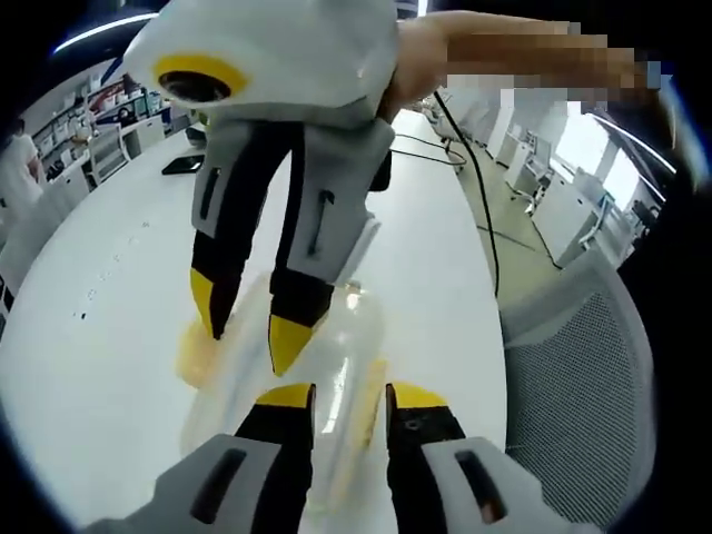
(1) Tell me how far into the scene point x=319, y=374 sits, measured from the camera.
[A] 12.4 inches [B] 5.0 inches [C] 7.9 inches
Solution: [C]
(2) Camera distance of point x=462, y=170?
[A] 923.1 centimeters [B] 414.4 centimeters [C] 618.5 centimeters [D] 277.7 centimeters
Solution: [D]
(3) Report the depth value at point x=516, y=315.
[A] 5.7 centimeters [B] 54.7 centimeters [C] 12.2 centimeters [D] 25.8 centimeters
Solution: [D]
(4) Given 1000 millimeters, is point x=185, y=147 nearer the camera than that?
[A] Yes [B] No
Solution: [A]
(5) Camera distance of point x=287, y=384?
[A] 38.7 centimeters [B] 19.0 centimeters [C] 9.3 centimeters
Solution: [B]
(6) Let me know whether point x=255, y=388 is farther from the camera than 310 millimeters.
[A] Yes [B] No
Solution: [B]
